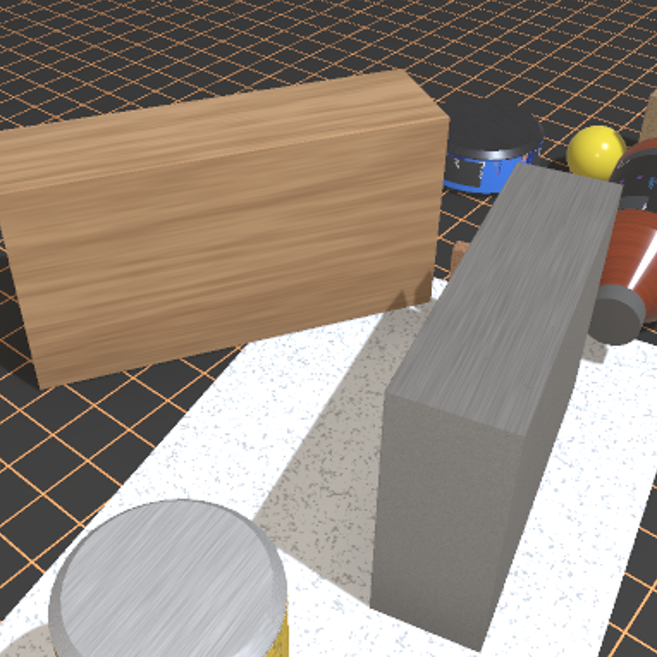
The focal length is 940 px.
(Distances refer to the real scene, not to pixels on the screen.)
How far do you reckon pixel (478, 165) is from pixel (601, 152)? 8.3 cm.
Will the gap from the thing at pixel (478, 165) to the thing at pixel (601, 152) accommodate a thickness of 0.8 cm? Yep.
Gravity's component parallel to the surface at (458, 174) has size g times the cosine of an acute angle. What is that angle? 0 deg.
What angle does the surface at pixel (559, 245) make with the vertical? 90 deg.
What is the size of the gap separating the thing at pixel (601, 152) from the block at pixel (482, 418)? 19.5 cm.
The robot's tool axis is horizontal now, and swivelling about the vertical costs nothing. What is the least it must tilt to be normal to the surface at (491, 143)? 89 deg.
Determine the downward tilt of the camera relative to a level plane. 41 deg.
